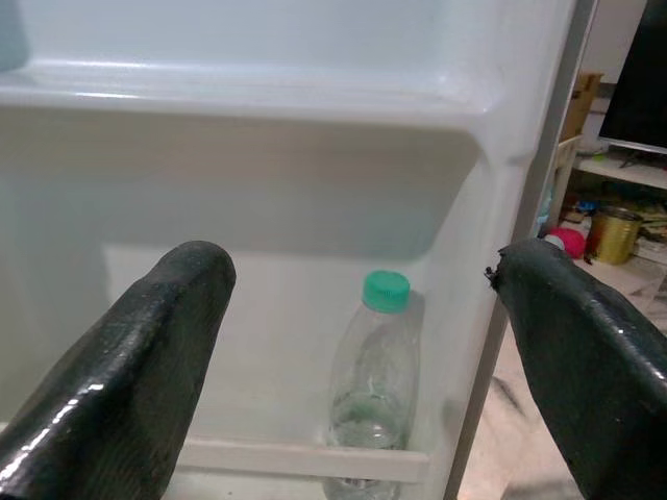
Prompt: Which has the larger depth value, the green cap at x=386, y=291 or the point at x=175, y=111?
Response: The green cap at x=386, y=291.

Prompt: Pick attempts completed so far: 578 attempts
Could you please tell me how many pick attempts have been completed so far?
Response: 578 attempts

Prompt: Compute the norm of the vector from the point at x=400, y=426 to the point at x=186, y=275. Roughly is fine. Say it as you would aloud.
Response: Two hundred forty-one millimetres.

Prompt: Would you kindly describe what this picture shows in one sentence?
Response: Two dark gripper fingers are in front of an open fridge door whose shelf holds a clear plastic bottle with a green cap, with part of a room visible on the right.

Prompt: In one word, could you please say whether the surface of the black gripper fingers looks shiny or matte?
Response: Shiny

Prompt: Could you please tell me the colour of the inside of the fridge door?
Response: White or pale grey

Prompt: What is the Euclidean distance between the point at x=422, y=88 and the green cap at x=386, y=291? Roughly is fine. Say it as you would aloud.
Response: One hundred eighteen millimetres.

